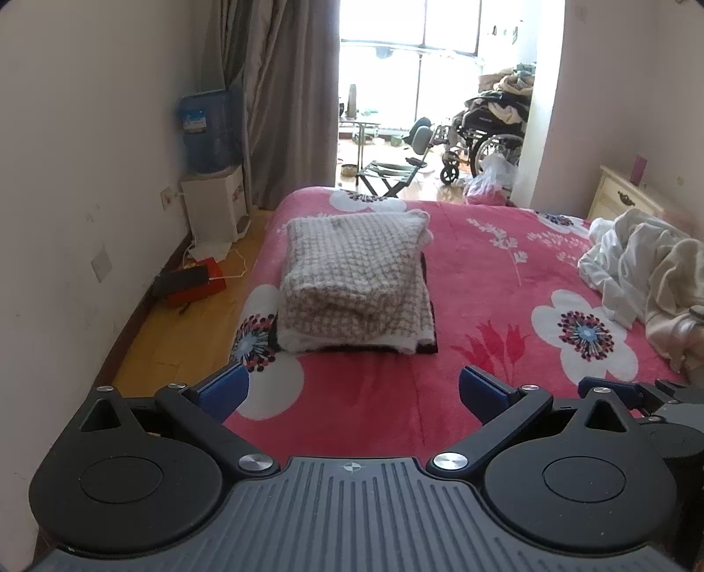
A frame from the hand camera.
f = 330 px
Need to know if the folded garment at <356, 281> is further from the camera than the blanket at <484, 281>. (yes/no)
no
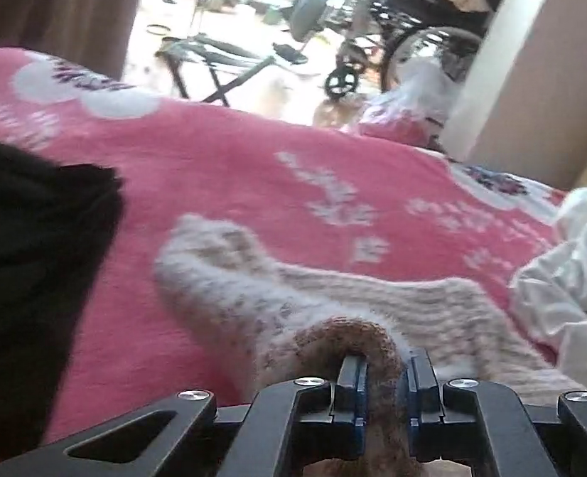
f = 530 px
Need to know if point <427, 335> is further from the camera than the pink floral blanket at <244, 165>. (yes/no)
no
